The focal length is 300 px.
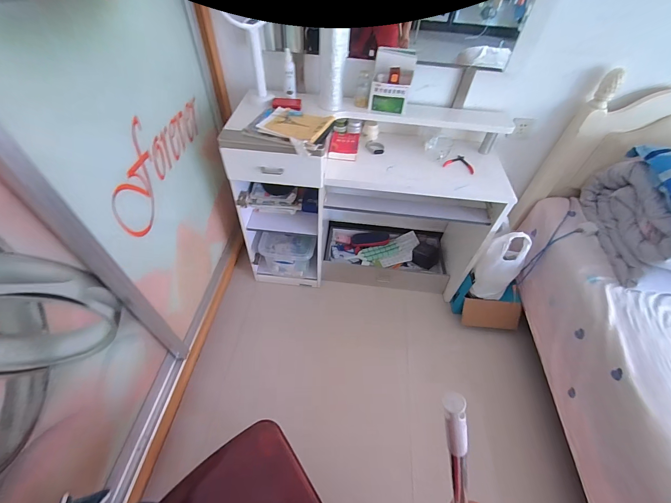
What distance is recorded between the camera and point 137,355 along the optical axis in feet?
3.25

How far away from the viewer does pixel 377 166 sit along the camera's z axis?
1.17m

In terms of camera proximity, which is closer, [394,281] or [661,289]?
[661,289]

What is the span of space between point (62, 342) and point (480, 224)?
142.6cm

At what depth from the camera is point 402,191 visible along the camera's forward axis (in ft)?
3.75

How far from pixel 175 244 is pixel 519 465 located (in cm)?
169.6

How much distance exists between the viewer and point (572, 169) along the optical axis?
1352mm

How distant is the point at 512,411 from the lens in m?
1.41

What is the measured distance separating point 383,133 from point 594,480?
1436 millimetres

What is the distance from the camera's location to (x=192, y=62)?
3.560ft

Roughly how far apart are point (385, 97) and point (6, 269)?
1.17 meters

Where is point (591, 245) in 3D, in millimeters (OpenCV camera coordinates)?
(1046, -25, 1237)

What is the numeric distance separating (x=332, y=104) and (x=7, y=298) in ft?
3.48

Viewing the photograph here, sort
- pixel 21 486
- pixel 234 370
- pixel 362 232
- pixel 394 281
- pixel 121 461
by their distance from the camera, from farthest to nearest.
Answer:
1. pixel 362 232
2. pixel 394 281
3. pixel 234 370
4. pixel 121 461
5. pixel 21 486

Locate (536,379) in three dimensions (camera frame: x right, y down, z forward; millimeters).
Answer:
(888, 567, 1341)

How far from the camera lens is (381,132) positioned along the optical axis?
1.27m

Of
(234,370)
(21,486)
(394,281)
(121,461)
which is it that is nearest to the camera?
(21,486)

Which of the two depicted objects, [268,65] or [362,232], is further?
[362,232]

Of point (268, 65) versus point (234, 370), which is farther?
point (234, 370)

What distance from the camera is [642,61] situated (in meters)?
1.19

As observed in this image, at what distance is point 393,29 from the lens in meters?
2.18

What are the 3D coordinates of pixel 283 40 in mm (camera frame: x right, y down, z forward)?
(-202, -823, 1183)

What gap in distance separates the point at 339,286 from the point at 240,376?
2.174ft
